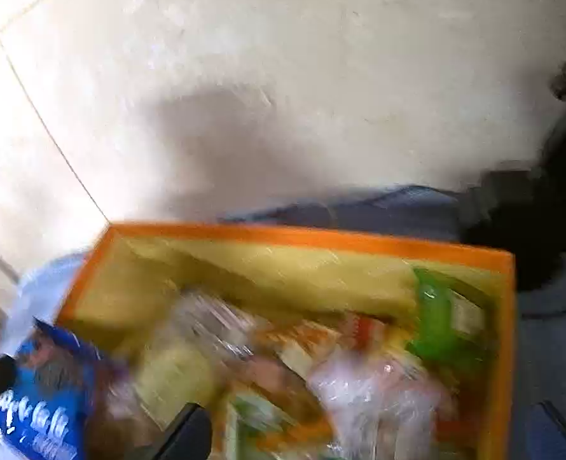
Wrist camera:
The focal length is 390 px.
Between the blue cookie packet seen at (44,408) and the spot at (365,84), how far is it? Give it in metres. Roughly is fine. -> About 0.32m.
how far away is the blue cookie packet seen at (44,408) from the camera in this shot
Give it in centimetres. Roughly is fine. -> 21cm or so.
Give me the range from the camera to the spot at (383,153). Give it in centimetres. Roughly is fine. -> That's 32cm.
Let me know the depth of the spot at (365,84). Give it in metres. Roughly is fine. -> Looks like 0.28m.
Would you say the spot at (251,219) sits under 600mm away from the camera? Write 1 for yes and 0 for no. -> 1
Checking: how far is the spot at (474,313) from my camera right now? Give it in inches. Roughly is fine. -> Looks like 8in.
